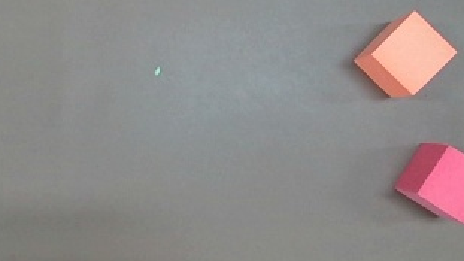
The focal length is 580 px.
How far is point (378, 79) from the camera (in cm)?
61.6
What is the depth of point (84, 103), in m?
0.642
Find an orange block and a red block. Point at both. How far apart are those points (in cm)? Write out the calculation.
Orange block: at (403, 55), depth: about 57.7 cm
Red block: at (445, 184), depth: about 58.1 cm
Offset in the image plane: about 13.7 cm
Depth offset = 58.1 - 57.7 = 0.4 cm
Total distance = sqrt(offset in the image plane^2 + depth offset^2) = sqrt(13.7^2 + 0.4^2) = 13.7 cm
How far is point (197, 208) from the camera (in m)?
0.642
